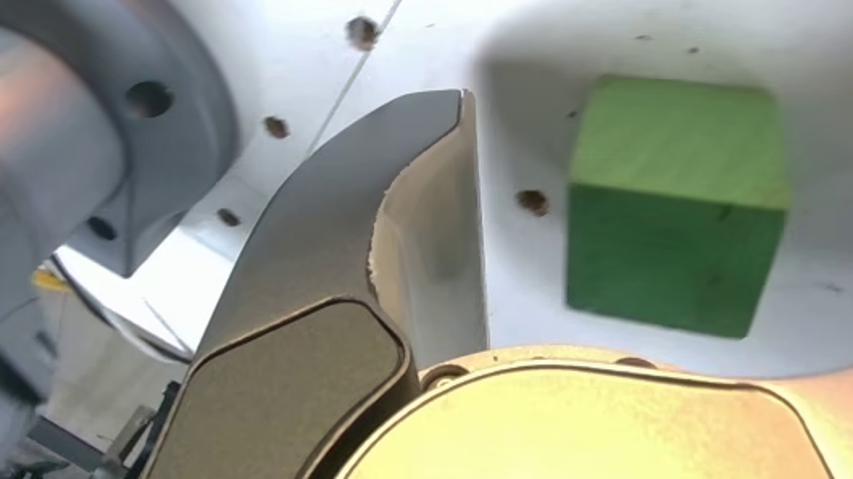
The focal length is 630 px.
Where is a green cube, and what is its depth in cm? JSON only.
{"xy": [678, 204], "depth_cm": 11.8}
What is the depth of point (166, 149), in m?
0.190
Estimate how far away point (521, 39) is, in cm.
15.1
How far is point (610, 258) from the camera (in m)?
0.132
